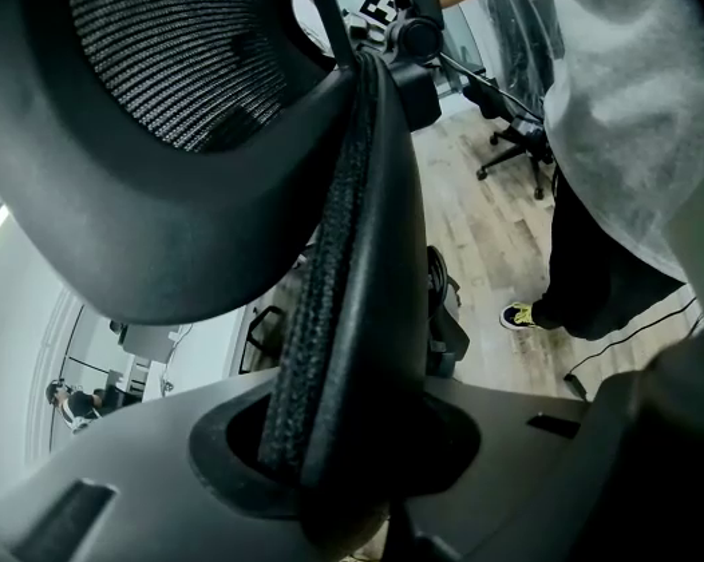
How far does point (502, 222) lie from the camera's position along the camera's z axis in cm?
95.4

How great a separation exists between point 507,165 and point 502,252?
64.7 centimetres

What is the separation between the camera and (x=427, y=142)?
153.7 centimetres

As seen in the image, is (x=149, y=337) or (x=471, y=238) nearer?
(x=149, y=337)

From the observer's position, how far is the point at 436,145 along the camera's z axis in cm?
145.9

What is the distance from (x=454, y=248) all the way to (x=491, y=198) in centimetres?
39.7

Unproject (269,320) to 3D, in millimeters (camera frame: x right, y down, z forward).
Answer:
(-742, 370, 1736)

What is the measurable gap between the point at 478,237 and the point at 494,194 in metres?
0.32

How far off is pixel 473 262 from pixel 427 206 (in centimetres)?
51.7

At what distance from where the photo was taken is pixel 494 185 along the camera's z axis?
1047 millimetres

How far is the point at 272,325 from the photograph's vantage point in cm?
168.5

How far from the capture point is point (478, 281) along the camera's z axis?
93.6 centimetres

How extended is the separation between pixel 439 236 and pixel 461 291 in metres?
0.36

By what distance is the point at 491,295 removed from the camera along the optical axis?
34.51 inches

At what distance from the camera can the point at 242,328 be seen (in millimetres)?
600

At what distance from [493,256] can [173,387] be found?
162.6 centimetres

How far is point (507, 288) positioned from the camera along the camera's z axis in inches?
33.14

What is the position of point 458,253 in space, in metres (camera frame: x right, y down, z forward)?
(0.583, -0.143, 1.047)

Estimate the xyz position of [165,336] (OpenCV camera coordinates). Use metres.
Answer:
(-0.905, 0.296, 0.744)
